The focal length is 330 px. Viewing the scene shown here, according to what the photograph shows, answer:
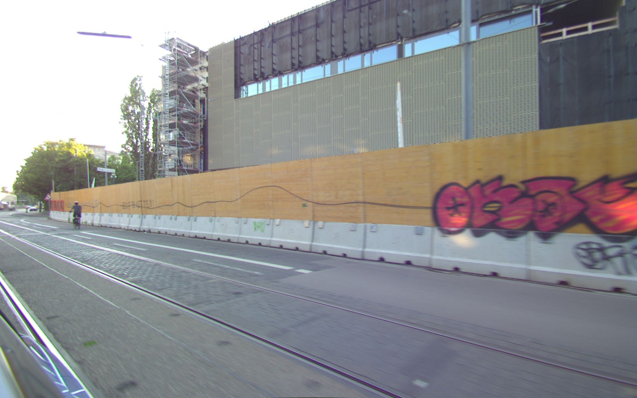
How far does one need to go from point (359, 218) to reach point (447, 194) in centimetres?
265

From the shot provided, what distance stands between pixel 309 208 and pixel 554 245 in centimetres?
660

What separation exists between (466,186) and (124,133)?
6178 centimetres

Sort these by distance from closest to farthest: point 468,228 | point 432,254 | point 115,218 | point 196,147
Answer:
point 468,228, point 432,254, point 115,218, point 196,147

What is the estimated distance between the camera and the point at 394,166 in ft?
28.9

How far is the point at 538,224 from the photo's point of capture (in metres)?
6.70

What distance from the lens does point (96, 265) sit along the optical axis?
8.35m

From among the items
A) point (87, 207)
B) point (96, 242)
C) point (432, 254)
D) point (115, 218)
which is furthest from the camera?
point (87, 207)

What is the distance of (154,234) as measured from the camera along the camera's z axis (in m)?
18.7

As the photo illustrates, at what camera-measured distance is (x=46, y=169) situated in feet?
188

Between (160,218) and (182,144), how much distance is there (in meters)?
21.8

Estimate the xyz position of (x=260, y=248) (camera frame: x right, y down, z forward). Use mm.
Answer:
(-1965, 1824, 12200)

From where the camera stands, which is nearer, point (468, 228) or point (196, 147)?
point (468, 228)

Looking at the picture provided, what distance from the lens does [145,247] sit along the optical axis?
12.3 meters

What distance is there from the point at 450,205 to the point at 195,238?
1196 cm

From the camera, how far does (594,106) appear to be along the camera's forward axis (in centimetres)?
2003

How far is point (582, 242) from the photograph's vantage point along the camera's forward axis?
6282 millimetres

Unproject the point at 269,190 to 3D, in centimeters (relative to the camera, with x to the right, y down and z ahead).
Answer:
(-163, -26, 1228)

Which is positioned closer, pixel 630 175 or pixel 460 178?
pixel 630 175

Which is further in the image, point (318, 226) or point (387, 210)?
point (318, 226)

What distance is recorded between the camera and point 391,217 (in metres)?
8.96

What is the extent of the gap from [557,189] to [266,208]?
29.1ft

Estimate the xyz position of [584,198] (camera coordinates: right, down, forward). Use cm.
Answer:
(505, 1, 617)
